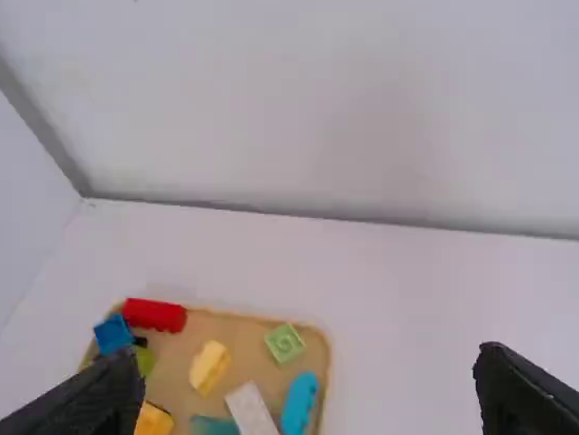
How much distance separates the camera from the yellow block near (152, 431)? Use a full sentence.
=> The depth at the yellow block near (152, 431) is 0.387 metres.
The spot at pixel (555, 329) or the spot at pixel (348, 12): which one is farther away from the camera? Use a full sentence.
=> Of the spot at pixel (555, 329) and the spot at pixel (348, 12), the camera is farther from the spot at pixel (555, 329).
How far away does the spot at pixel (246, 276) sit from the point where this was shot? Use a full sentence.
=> Relative to the camera, the spot at pixel (246, 276) sits at a depth of 0.516 metres.
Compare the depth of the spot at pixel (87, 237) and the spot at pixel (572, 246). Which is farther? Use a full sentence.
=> Of the spot at pixel (87, 237) and the spot at pixel (572, 246), the one sitting further away is the spot at pixel (87, 237).
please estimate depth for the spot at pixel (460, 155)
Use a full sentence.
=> The camera is separated from the spot at pixel (460, 155) by 0.463 metres.
